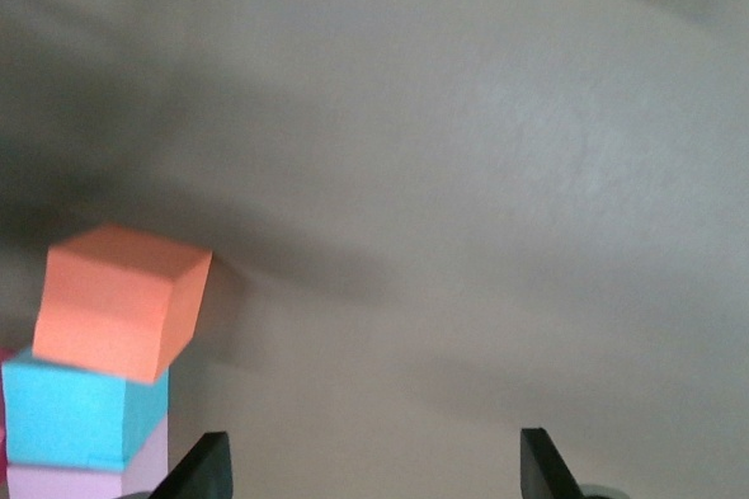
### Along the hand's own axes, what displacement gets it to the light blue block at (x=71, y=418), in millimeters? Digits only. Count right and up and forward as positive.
(-167, -35, +91)

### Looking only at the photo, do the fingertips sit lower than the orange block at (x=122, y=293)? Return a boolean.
true

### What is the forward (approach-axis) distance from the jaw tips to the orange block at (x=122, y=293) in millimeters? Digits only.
84

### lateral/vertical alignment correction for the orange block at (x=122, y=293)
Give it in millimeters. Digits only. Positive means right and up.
(-131, +33)

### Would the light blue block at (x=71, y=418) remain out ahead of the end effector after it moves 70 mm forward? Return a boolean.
true

